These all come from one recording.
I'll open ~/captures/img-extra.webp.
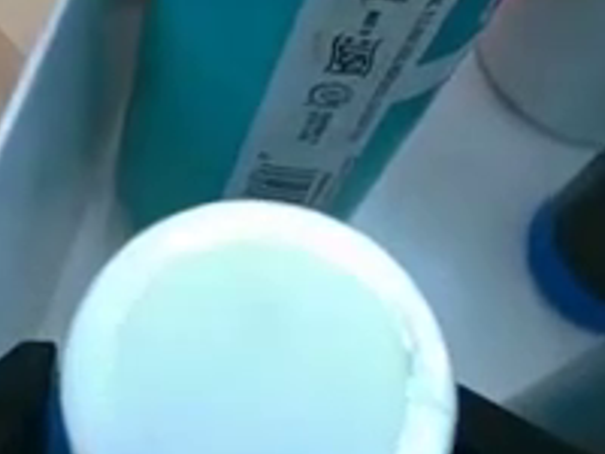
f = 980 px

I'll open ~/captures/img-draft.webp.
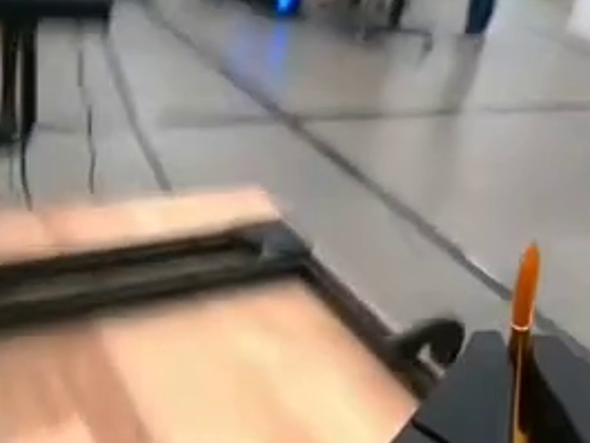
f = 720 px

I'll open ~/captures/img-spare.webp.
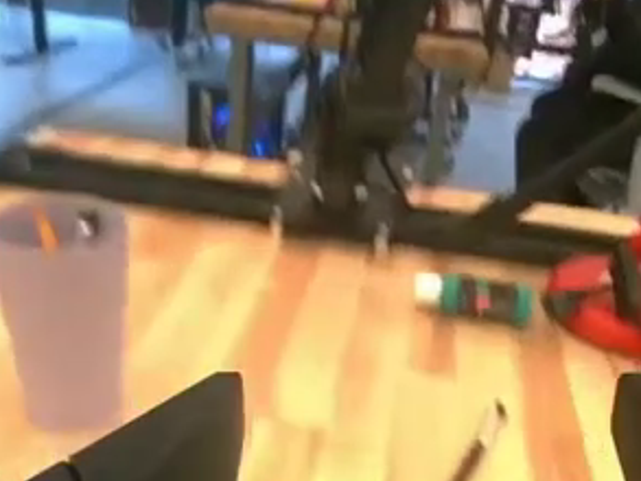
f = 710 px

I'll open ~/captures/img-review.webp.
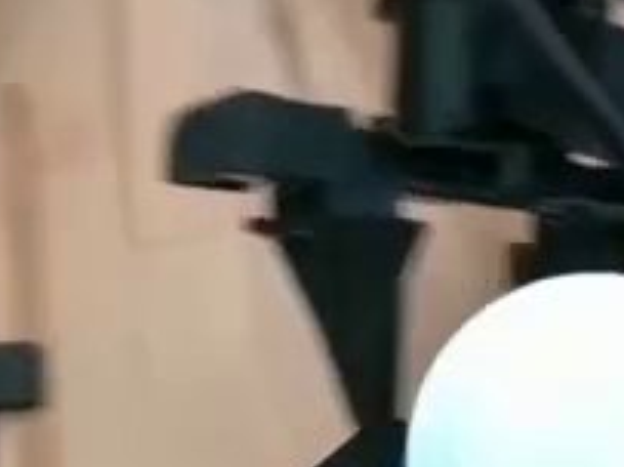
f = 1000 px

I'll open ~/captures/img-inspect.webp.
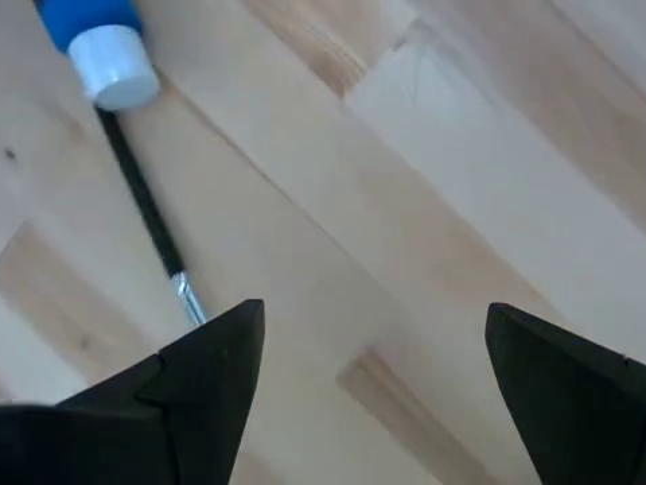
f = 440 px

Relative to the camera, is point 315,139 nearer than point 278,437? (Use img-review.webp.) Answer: Yep
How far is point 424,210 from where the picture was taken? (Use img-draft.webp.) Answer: I'd estimate 2.798 meters.
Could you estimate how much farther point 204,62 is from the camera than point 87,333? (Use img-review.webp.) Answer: Approximately 0.078 meters.
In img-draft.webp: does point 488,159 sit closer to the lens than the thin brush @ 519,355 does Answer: Nope
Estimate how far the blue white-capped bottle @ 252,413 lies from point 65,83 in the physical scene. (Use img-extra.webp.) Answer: They're about 0.086 meters apart.
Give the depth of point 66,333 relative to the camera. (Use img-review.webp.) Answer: Maybe 0.391 meters.
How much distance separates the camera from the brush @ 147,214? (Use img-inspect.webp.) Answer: About 0.191 meters from the camera.
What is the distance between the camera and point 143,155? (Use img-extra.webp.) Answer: I'd estimate 0.170 meters.
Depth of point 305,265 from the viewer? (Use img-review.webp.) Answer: I'd say 0.291 meters.
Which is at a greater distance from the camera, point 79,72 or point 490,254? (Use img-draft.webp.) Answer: I'd go with point 79,72.
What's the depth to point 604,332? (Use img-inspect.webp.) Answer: Estimated at 0.168 meters.
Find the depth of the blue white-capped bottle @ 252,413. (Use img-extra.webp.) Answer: That's 0.067 meters.
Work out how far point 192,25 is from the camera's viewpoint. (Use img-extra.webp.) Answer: Around 0.136 meters.
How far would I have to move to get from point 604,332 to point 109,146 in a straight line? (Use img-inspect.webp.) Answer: That's roughly 0.221 meters.
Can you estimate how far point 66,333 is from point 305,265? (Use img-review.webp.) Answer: Roughly 0.137 meters.
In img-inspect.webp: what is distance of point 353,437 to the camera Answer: About 0.190 meters from the camera.
